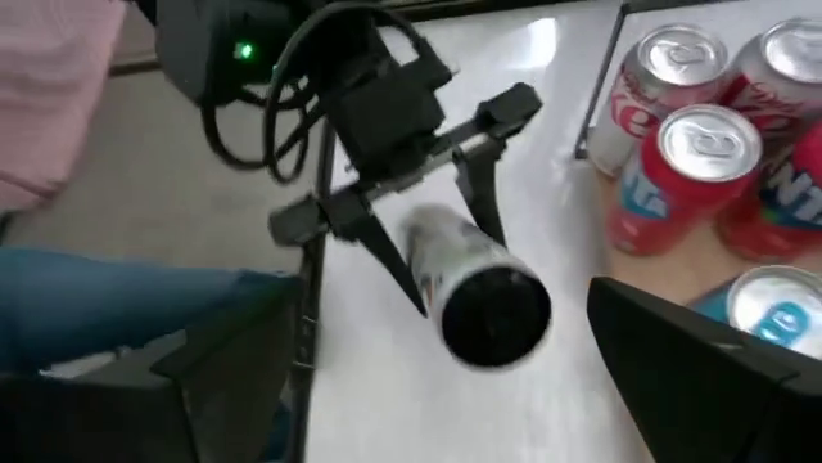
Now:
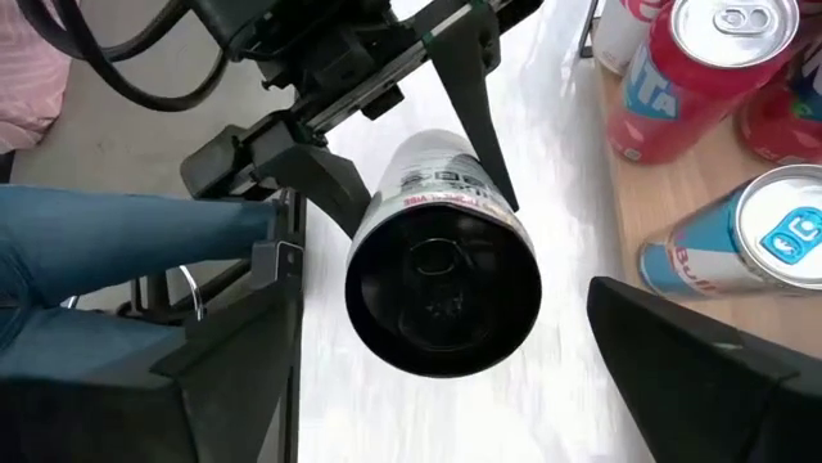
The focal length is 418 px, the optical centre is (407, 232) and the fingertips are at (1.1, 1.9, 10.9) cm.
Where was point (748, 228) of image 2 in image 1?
[739, 317]
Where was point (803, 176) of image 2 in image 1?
[780, 276]
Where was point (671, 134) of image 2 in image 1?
[661, 231]
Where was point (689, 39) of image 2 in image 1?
[673, 155]
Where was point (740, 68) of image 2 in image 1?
[717, 182]
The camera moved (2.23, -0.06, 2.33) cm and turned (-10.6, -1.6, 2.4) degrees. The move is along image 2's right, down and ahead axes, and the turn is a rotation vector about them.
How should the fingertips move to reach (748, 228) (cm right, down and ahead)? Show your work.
Match in image 1: (739, 317)
Lens distortion: small
Corrected for the turn = (739, 317) rotated by (10.6, 1.6, -2.4) degrees = (754, 225)
Disparity in x = 754 − 748 = 6 px, too small to triangulate
Depth ≈ 17.2 cm
Right of the camera ≈ 14.2 cm
Down from the camera ≈ -0.2 cm
From the fingertips = (right, down, depth) − fingertips = (14.2, -0.2, 17.2) − (1.1, 1.9, 10.9) = (13.1, -2.1, 6.3) cm
Between the fingers? no
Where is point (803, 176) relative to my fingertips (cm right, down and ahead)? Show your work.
Match in image 1: (780, 276)
Lens distortion: small
Corrected for the turn = (780, 276) rotated by (10.6, 1.6, -2.4) degrees = (802, 182)
Disparity in y = 182 − 176 = 6 px, too small to triangulate
Depth ≈ 17.1 cm
Right of the camera ≈ 16.4 cm
Down from the camera ≈ -2.3 cm
From the fingertips = (right, down, depth) − fingertips = (16.4, -2.3, 17.1) − (1.1, 1.9, 10.9) = (15.3, -4.2, 6.2) cm
Between the fingers? no
